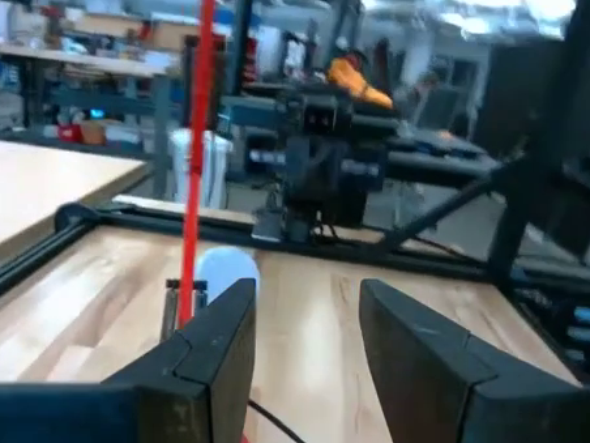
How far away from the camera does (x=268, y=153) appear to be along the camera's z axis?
57.1 centimetres

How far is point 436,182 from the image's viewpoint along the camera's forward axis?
41.37 inches

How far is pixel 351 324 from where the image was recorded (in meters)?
0.578

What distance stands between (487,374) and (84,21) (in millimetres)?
3113

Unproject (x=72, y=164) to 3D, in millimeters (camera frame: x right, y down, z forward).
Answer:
(-579, -149, 1062)

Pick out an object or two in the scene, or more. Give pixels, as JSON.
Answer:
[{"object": "bulb", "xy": [226, 267]}]

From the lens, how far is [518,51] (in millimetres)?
4230

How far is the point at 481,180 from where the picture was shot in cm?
72.7

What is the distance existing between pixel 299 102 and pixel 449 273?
41.2 cm

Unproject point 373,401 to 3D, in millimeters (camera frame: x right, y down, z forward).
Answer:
(81, 187, 441)

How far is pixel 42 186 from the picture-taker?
0.867 m

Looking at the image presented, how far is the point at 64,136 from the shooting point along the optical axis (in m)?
2.755

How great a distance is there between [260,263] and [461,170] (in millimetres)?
596

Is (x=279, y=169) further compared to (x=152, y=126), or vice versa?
(x=152, y=126)

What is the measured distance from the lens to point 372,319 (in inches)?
3.75

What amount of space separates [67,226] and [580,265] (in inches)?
38.27

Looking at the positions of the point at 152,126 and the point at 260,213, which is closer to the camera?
the point at 260,213

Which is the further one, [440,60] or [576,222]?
[440,60]
